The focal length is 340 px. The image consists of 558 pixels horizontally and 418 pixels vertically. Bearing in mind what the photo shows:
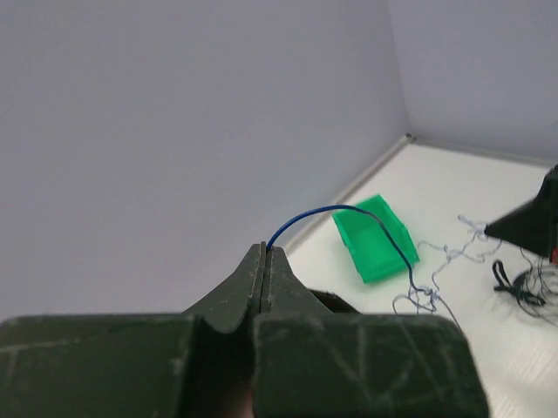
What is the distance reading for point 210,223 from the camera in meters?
0.748

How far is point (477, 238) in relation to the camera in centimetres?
68.1

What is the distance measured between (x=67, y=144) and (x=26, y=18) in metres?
0.172

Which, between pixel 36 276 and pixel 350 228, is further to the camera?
pixel 350 228

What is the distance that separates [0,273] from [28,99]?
0.915 feet

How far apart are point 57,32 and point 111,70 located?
8.1 centimetres

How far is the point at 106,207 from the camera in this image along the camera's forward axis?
60.6cm

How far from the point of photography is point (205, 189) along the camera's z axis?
713 millimetres

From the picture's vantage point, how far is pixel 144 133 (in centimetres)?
60.2

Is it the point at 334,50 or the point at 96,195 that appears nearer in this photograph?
the point at 96,195

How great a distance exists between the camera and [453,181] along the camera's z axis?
2.697 feet

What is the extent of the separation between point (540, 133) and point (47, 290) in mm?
1069

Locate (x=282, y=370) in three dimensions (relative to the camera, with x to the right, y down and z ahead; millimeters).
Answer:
(0, 14, 31)

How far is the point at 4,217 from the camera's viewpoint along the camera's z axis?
1.706 ft

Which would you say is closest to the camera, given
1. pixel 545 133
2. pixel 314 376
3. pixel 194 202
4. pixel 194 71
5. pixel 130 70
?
pixel 314 376

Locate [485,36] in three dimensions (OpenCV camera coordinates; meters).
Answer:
(0.441, -0.385, 0.730)

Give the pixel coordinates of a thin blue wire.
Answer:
(339, 207)

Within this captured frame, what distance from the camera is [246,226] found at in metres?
0.809
